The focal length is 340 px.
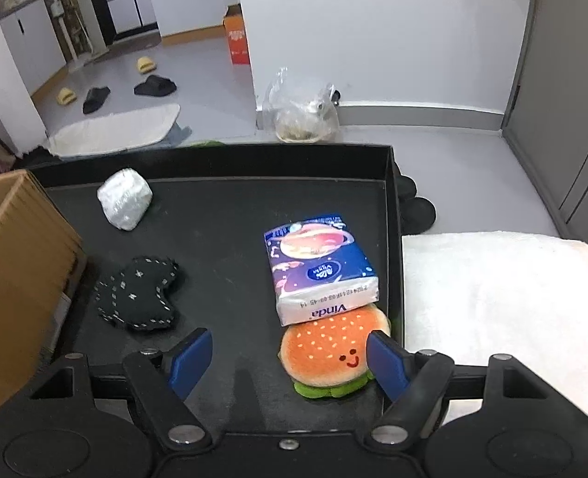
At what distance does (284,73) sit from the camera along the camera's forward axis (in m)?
0.902

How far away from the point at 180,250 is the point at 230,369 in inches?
3.78

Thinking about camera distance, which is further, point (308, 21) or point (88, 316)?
point (308, 21)

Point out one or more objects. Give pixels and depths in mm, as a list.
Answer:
- black tray (233, 168): 267 mm
- tissue pack (319, 266): 172 mm
- plush burger (327, 356): 154 mm
- white wad (124, 199): 246 mm

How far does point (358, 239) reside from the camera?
8.93 inches

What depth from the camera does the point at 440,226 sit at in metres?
0.846

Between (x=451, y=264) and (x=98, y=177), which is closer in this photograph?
(x=451, y=264)

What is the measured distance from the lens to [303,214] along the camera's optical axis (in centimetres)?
24.3

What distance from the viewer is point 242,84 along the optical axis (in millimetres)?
1386

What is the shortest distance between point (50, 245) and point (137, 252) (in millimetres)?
69

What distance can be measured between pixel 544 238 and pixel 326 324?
194 mm

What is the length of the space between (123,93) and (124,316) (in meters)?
1.716

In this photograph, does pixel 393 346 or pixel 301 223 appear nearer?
pixel 393 346

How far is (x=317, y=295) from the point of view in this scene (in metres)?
0.162

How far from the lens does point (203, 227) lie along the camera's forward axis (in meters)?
0.247

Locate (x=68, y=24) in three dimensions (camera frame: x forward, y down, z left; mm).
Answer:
(1898, -1721, 1767)

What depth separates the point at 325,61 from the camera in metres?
0.955

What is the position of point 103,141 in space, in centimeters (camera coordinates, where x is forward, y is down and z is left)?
(121.0, -40.2, 77.0)
